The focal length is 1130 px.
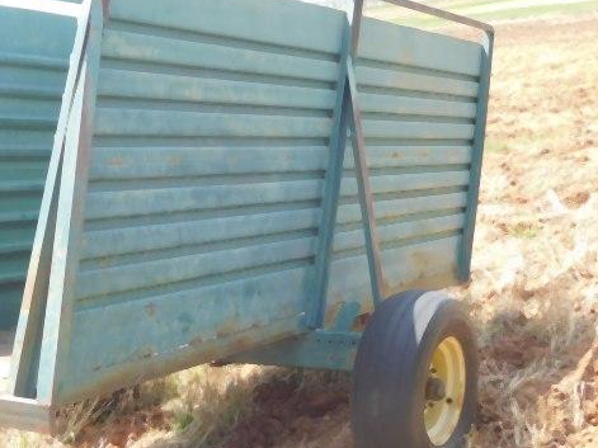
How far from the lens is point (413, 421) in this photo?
382cm

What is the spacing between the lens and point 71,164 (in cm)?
311

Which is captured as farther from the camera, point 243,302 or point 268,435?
point 268,435

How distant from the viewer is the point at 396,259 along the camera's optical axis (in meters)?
5.08

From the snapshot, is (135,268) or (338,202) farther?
(338,202)

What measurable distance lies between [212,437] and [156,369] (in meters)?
1.42

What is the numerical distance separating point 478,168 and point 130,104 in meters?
2.99

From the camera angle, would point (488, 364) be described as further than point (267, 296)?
Yes

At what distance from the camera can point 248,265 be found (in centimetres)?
392

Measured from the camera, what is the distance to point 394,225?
5036mm

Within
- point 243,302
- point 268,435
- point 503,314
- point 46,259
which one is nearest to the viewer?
point 46,259

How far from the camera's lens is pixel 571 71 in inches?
782

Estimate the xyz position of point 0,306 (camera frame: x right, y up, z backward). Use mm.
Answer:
(-1291, -354, -4797)

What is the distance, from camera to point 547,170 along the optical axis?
9.53 m

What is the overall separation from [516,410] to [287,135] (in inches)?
54.7

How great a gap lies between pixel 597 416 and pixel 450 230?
1.61m

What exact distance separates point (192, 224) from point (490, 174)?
6.73m

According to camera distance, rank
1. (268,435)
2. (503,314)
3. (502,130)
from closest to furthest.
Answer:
(268,435) < (503,314) < (502,130)

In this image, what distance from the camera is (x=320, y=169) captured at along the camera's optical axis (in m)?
4.35

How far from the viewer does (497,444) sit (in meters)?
4.32

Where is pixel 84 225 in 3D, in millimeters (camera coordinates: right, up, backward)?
(-608, -3, -3176)

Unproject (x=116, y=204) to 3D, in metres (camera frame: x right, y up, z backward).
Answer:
(-0.54, 0.06, -3.29)

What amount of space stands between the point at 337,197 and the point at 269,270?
477 millimetres
